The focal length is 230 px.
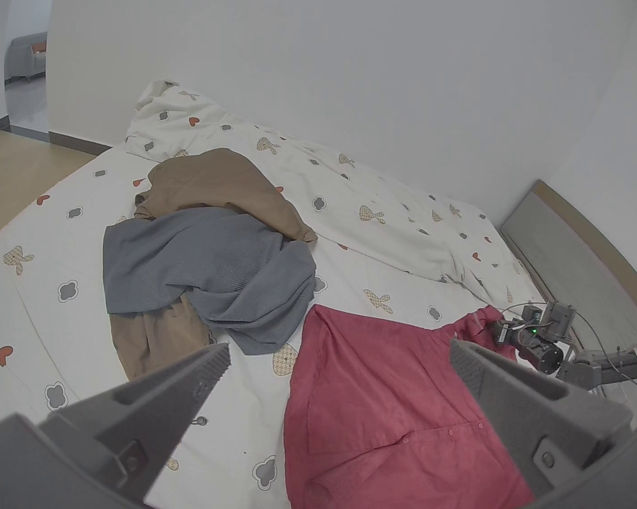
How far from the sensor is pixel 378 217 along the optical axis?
0.68 meters

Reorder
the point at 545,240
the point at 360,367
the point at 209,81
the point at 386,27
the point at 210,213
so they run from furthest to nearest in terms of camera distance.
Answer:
the point at 545,240, the point at 209,81, the point at 386,27, the point at 360,367, the point at 210,213

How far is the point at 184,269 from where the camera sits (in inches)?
11.47

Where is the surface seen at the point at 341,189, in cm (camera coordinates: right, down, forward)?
(7.3, -20.5, 71.8)

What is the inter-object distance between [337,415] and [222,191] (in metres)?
0.41

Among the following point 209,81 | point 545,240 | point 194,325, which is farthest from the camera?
point 545,240

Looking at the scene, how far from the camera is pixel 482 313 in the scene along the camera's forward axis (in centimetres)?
48.4

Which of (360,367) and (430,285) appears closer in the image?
(360,367)

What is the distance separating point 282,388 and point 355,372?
5.02 inches

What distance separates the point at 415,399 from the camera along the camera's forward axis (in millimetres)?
385

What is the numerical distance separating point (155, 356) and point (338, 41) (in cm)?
108.3

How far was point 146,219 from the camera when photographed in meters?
0.35

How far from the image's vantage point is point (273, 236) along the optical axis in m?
0.40

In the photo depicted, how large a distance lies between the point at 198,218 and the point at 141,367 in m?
0.24

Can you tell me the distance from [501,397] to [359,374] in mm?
377

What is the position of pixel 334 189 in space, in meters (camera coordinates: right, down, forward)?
(0.049, -0.201, 0.709)

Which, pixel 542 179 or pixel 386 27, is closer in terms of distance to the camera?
pixel 386 27

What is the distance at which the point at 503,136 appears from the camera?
86.2cm

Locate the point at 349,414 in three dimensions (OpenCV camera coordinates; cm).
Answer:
(4.6, 26.3, 34.2)

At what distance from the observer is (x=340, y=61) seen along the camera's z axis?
2.383 feet

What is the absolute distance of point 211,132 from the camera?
2.255 feet

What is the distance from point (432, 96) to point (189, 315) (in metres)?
1.10
